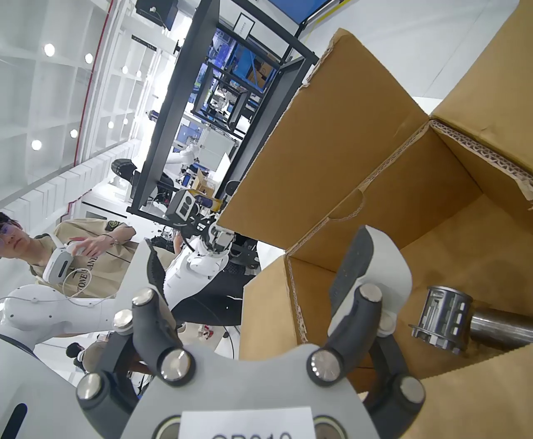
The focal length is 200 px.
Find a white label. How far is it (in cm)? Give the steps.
Position in the image: (276, 422)
Opposite edges: (180, 422), (313, 422)
Apparent size = 313 - 180 = 133 px
True size ≈ 3.3 cm
Depth = focal length * true size / apparent size = 200 * 3.3 / 133 = 5.0 cm
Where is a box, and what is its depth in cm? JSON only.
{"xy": [447, 183], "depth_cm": 22.0}
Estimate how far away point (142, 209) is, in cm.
78.7
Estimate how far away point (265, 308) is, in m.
0.30
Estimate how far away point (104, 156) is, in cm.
441.2
